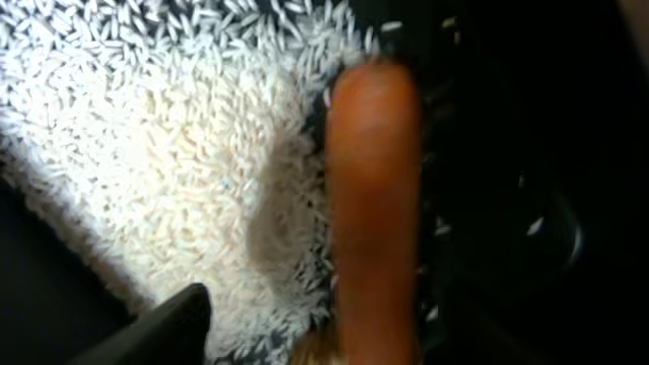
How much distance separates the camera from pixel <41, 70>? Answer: That's 10.4 centimeters.
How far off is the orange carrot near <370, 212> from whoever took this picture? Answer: That's 9.8 centimeters.
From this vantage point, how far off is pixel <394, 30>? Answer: 10.5 centimeters, roughly.
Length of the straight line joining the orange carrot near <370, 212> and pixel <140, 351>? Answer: About 6.5 centimeters, straight-line.
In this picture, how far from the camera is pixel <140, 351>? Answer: 6.3 centimeters or so.
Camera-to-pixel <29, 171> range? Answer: Estimated at 11.2 centimeters.
